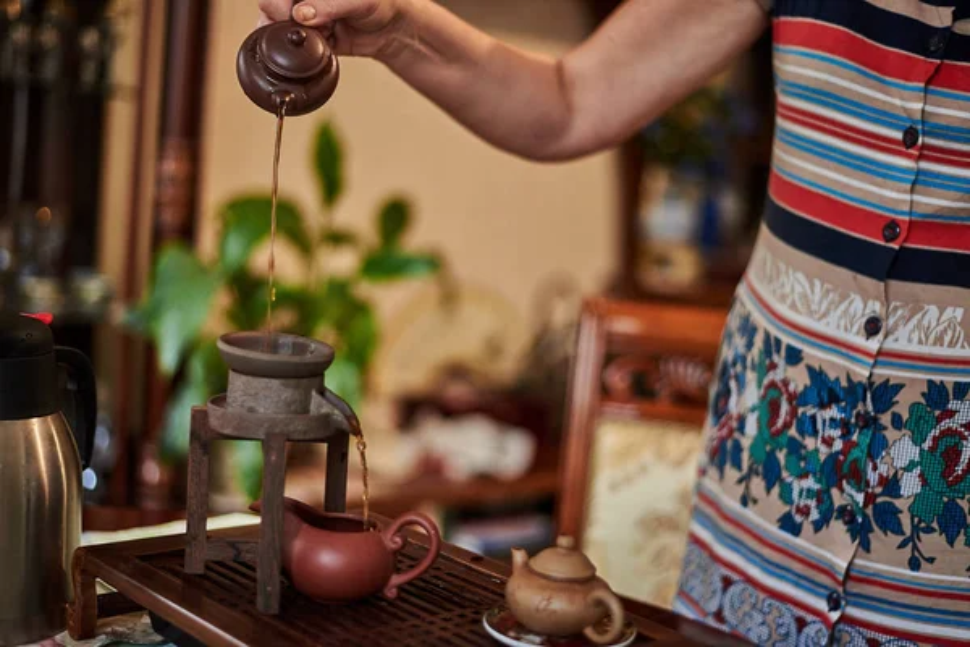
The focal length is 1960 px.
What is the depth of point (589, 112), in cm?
175.9
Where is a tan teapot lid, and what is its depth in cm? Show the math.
Location: (563, 562)
Edge pixels: (529, 560), (595, 566)
Apparent span = √((595 - 529)² + (566 - 560)²) = 66 px
Real span ≈ 4.3 cm
Distance from the camera = focal length · real span / apparent span = 1960 · 4.3 / 66 = 127.7 cm
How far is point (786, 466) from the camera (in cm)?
158.5
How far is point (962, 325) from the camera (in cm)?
151.2
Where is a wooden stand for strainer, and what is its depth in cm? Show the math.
Location: (265, 421)
Edge pixels: (256, 605), (291, 337)
Apparent span = √((291 - 256)² + (605 - 337)²) = 270 px
Real span ≈ 18.1 cm
Distance from the camera = focal length · real span / apparent span = 1960 · 18.1 / 270 = 131.4 cm
